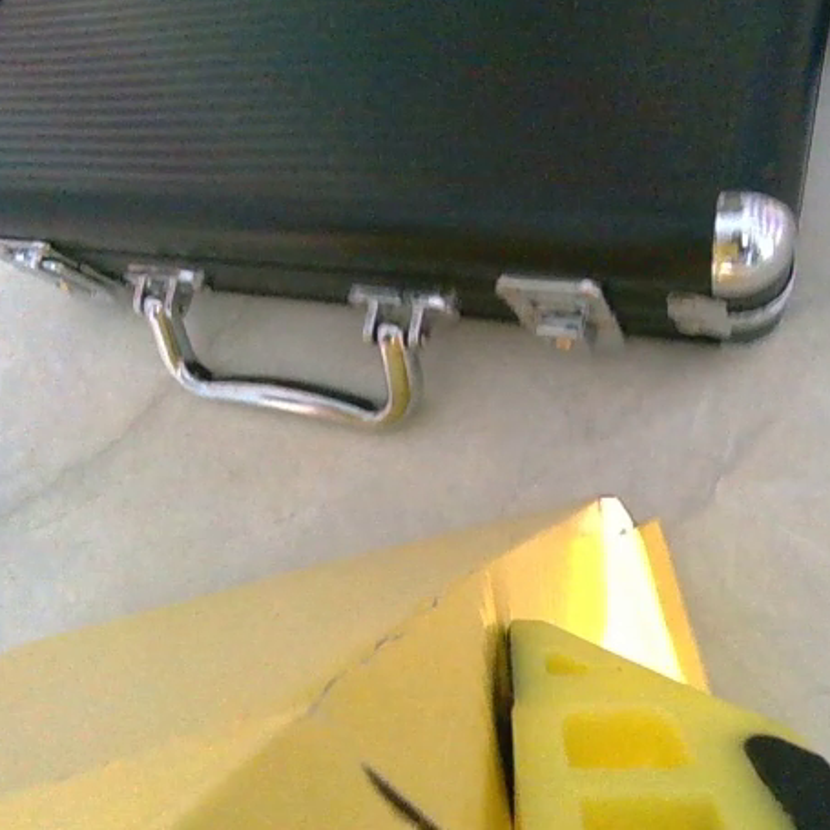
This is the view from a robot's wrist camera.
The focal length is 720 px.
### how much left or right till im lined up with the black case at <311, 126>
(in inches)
left: 1.9 in

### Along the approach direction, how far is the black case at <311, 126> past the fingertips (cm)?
13.3 cm

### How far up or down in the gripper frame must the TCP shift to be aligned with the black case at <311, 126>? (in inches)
up: 2.1 in

